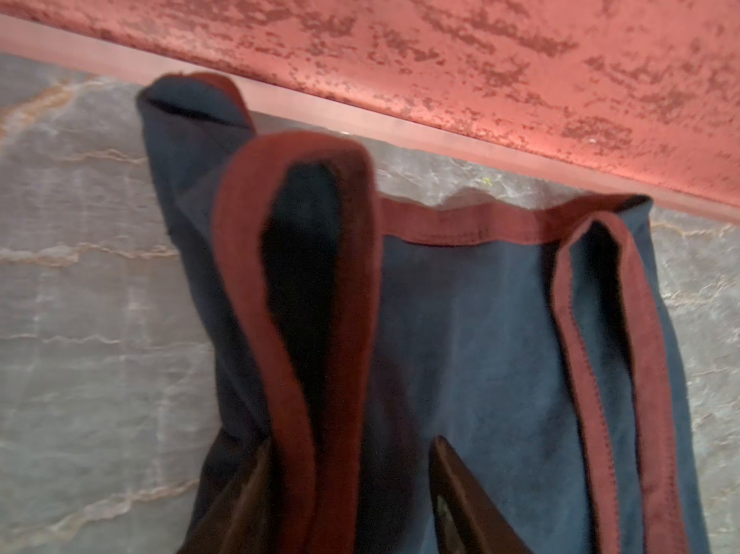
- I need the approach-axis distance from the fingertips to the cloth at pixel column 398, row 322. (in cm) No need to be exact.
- Looks like 4 cm.
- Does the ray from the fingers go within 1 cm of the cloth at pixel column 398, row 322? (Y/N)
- N
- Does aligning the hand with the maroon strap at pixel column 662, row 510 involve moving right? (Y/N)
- Y
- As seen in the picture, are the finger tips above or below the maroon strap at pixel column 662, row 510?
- In the picture, the finger tips are above the maroon strap at pixel column 662, row 510.
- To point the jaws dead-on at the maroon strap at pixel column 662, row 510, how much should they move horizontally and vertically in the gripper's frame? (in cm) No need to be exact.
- Move the gripper 14 cm to the right and 6 cm down.
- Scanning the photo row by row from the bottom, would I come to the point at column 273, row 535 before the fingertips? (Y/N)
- Y.
